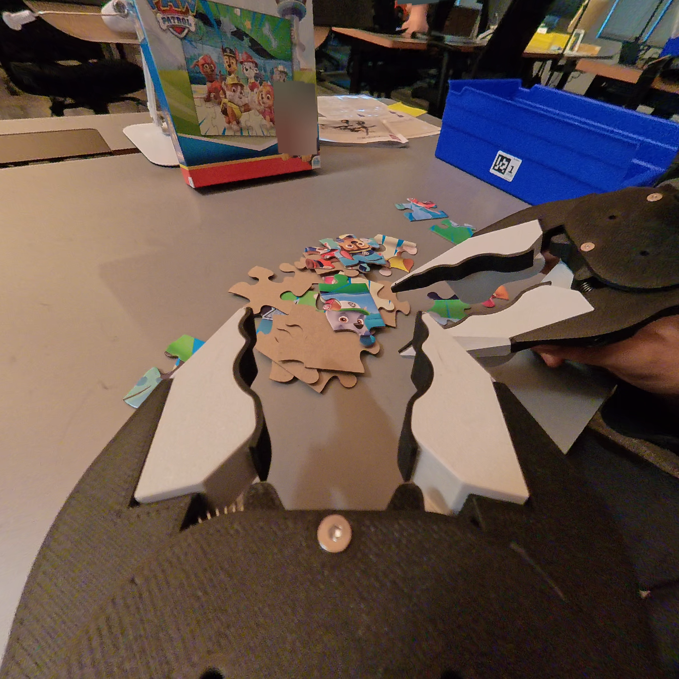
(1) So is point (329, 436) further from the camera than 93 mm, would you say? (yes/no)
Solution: Yes.
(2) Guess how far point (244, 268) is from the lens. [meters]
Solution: From the lens, point (244, 268) is about 0.271 m away.
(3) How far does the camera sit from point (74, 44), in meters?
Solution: The distance between the lens and point (74, 44) is 1.474 m.
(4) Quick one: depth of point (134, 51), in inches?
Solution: Looking through the camera, point (134, 51) is about 101.1 in away.
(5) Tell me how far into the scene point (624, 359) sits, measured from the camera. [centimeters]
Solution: The estimated depth of point (624, 359) from the camera is 17.1 cm.
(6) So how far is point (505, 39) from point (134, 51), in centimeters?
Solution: The straight-line distance between point (505, 39) and point (134, 51) is 306.9 cm.
